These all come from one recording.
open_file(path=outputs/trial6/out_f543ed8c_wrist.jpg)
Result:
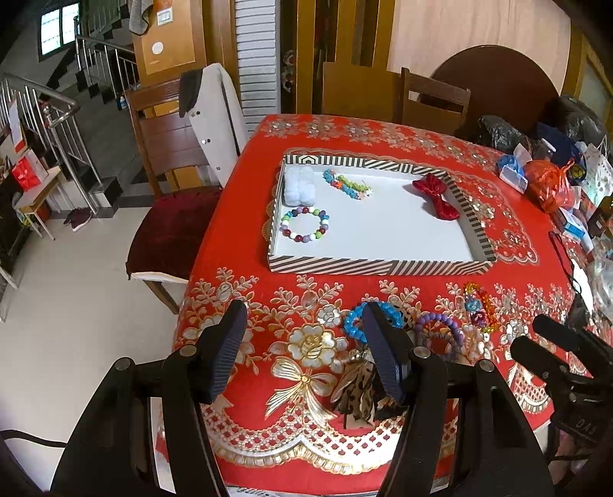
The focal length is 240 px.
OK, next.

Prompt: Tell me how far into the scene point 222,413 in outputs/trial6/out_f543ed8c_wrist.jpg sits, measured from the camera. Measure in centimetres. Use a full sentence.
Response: Measured from the camera, point 222,413 in outputs/trial6/out_f543ed8c_wrist.jpg is 18.5 cm away.

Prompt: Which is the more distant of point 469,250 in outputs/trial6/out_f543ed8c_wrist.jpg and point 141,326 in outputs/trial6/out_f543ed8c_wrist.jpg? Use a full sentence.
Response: In terms of distance to the camera, between point 469,250 in outputs/trial6/out_f543ed8c_wrist.jpg and point 141,326 in outputs/trial6/out_f543ed8c_wrist.jpg the larger belongs to point 141,326 in outputs/trial6/out_f543ed8c_wrist.jpg.

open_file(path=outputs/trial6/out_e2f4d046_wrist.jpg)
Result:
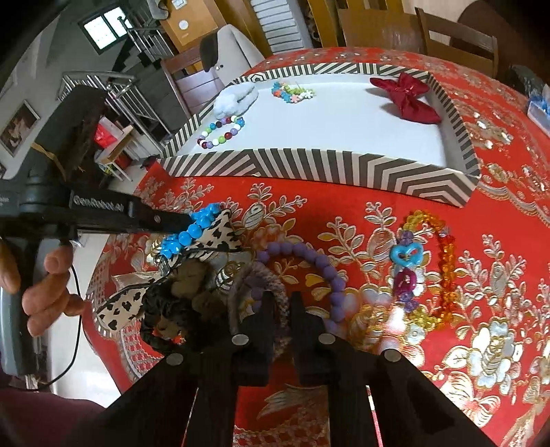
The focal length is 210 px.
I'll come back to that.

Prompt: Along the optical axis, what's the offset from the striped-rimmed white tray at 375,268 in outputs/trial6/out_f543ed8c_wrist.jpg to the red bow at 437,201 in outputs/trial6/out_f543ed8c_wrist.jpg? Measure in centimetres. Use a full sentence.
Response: From the camera, the red bow at 437,201 in outputs/trial6/out_f543ed8c_wrist.jpg is more distant than the striped-rimmed white tray at 375,268 in outputs/trial6/out_f543ed8c_wrist.jpg by 9.0 cm.

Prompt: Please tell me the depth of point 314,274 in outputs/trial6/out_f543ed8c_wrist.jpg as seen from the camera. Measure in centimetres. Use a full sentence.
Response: The range from the camera to point 314,274 in outputs/trial6/out_f543ed8c_wrist.jpg is 29.2 cm.

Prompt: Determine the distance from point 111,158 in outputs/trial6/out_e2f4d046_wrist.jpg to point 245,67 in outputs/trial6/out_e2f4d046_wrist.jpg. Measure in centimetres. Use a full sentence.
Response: The segment joining point 111,158 in outputs/trial6/out_e2f4d046_wrist.jpg and point 245,67 in outputs/trial6/out_e2f4d046_wrist.jpg has a length of 201.5 cm.

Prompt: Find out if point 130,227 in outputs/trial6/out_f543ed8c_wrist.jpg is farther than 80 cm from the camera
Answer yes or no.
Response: Yes

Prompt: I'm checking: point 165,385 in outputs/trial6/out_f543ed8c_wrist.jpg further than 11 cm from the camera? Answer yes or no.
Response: No

